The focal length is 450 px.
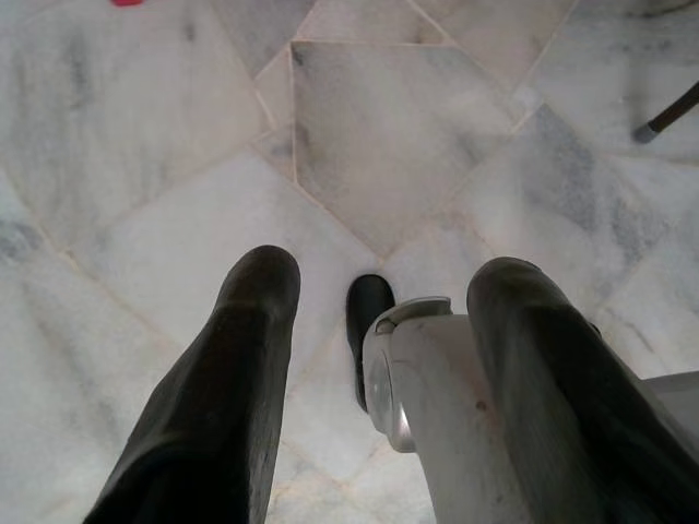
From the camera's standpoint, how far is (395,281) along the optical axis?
64.9 cm

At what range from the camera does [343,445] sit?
25.35 inches

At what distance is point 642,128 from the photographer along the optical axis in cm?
66.3

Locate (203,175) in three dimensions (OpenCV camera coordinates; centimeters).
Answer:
(-21.5, -12.7, 64.3)

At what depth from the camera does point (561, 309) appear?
78 millimetres

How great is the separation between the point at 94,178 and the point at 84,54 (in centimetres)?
18.3

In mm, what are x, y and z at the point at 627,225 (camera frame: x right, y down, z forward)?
(415, -57, 666)

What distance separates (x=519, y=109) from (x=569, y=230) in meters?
0.196

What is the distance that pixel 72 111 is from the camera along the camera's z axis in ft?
2.106

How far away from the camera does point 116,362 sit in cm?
63.8

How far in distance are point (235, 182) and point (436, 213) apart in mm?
295

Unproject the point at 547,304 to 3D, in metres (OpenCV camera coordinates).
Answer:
(0.035, 0.007, 0.079)

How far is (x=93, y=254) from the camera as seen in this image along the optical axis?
2.097ft

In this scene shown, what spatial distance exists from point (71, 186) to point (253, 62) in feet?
1.045

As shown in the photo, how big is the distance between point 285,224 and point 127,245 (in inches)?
9.05

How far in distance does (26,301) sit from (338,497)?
530 mm

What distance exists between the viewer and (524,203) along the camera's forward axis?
2.163 ft

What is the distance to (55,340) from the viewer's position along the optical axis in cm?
63.7
